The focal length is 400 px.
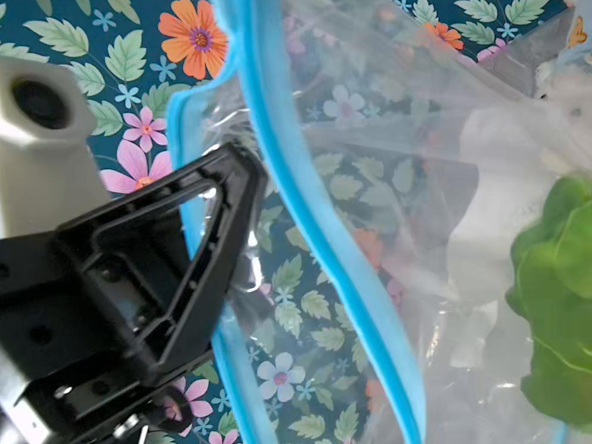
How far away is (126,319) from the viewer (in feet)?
0.548

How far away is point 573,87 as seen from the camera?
341 mm

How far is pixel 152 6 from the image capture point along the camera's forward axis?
76.3 cm

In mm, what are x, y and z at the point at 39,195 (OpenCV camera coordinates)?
(-100, -8, 203)

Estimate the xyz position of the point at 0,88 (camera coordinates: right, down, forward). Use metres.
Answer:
(-0.107, -0.045, 0.197)

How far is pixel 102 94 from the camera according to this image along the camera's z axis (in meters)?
0.747

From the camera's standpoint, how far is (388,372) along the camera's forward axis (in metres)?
0.077

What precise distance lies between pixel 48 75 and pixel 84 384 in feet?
0.404

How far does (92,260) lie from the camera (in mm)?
171

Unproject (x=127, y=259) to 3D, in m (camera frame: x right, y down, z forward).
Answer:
(-0.060, 0.014, 0.175)

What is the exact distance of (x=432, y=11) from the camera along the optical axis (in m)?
0.674

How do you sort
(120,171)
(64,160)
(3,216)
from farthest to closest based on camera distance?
(120,171) > (64,160) > (3,216)

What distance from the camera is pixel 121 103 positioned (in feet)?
2.468

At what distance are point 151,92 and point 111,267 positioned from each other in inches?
25.21

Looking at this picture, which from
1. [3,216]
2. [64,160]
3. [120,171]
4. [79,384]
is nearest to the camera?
[79,384]

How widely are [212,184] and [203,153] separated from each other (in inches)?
1.02

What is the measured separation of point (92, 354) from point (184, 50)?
686 millimetres

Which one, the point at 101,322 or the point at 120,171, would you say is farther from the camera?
the point at 120,171

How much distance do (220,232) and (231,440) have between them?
0.727 metres

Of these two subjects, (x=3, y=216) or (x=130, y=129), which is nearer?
(x=3, y=216)

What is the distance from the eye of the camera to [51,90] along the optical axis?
21.1 cm

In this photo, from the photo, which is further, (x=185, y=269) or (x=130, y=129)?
(x=130, y=129)

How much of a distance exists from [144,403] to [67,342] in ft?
0.107
